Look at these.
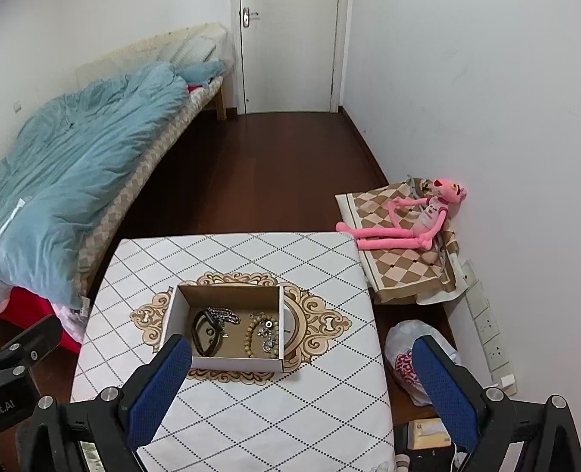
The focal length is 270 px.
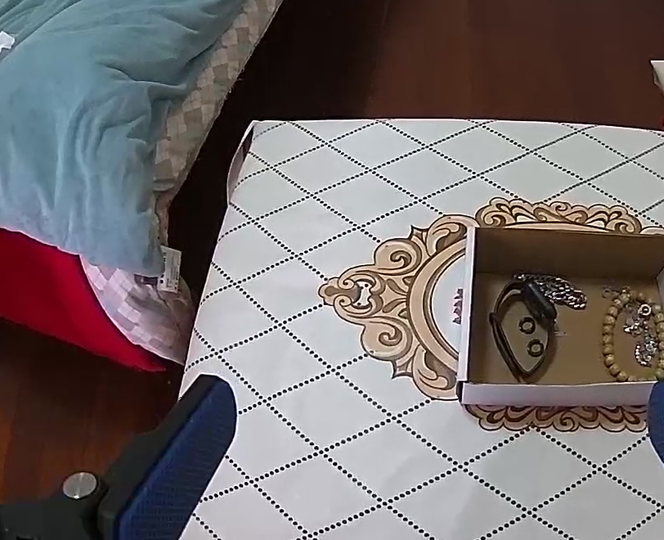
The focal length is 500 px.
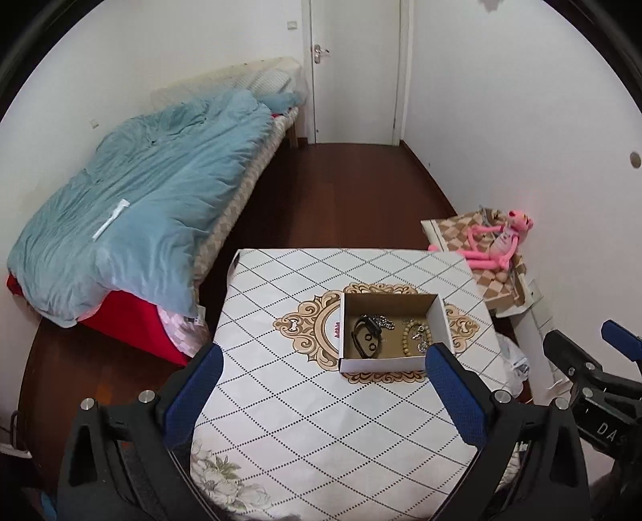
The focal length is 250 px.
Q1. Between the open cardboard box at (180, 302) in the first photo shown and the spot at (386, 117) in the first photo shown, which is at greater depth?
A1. The spot at (386, 117) in the first photo shown

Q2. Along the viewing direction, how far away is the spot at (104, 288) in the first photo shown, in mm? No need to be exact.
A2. 478 mm

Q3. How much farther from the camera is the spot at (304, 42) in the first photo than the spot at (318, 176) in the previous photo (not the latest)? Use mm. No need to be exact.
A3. 1311 mm

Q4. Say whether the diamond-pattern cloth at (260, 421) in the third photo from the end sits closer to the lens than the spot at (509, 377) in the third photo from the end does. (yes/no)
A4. Yes

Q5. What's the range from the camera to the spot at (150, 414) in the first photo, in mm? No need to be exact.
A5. 64 mm

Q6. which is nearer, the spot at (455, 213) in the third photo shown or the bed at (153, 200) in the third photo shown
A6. The bed at (153, 200) in the third photo shown

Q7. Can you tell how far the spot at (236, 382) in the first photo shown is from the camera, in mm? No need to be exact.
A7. 362 mm

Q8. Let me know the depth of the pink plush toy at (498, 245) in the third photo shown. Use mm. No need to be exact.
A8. 782 mm

